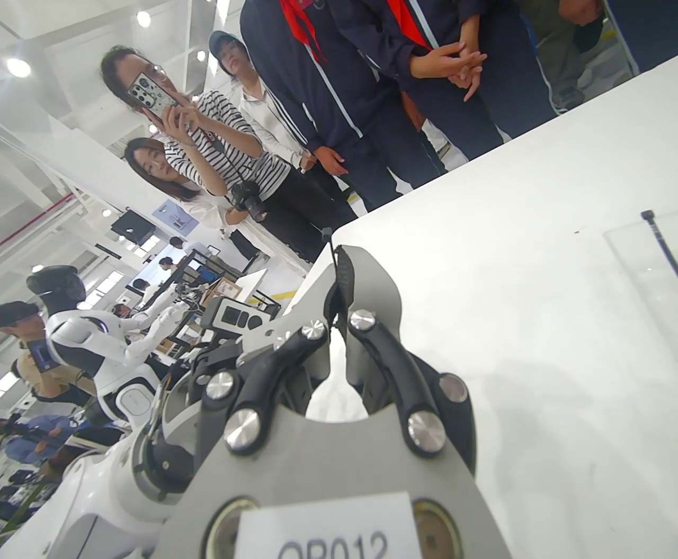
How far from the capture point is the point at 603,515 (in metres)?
0.12

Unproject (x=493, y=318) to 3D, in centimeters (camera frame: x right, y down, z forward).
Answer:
(12.8, 5.3, 21.9)

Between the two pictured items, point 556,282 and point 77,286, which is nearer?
point 556,282

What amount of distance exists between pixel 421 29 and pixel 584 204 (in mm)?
652

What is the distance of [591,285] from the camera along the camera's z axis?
18.1 cm

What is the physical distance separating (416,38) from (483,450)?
837 millimetres

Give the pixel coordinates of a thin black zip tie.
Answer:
(328, 240)

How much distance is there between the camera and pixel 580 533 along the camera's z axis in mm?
118

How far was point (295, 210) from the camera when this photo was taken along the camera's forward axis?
1169 mm

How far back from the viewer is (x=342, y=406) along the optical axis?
0.28 meters

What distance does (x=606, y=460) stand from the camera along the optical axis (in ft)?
0.42

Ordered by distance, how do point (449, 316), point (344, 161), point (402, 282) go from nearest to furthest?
point (449, 316) → point (402, 282) → point (344, 161)

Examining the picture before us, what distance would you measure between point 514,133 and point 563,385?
0.80 metres

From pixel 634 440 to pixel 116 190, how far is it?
4537 mm

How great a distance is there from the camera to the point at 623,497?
4.54 inches

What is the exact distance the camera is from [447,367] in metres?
0.22

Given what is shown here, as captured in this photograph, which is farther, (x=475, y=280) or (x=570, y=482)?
(x=475, y=280)

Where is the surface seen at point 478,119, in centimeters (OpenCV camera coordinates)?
(37.7, -44.2, 73.0)
